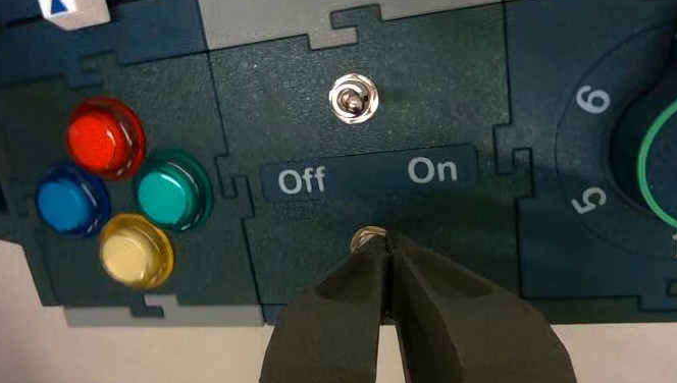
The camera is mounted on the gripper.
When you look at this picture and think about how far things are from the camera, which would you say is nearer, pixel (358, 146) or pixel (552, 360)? Pixel (552, 360) is the nearer one.
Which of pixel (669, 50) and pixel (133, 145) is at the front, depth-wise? Pixel (669, 50) sits closer.
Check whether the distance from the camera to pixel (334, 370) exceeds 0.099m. no
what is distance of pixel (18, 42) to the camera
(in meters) Pixel (18, 42) sits about 0.17m away.
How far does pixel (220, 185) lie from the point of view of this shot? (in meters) I'd say 0.17m.
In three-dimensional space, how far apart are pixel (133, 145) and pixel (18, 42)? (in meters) Approximately 0.06m.
